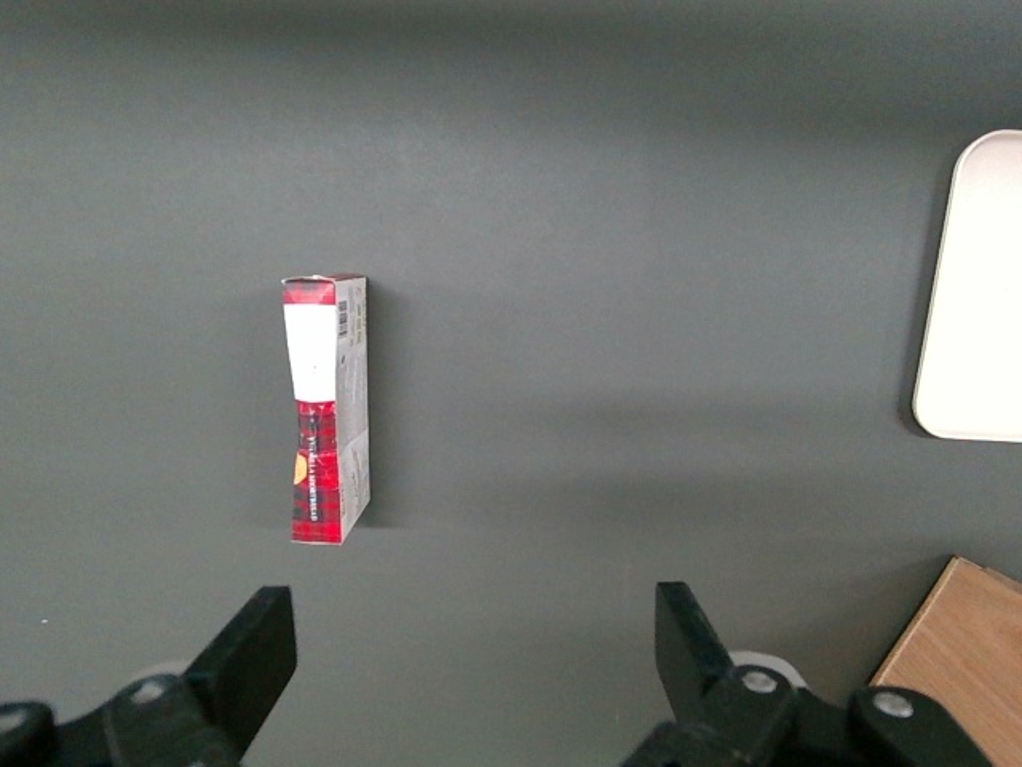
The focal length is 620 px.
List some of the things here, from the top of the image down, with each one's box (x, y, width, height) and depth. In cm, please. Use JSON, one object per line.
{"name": "white rectangular tray", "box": [913, 131, 109, 310], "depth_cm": 54.9}
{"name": "red and white box", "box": [283, 273, 87, 272], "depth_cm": 43.9}
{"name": "brown wooden block", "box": [872, 558, 150, 209], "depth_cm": 54.0}

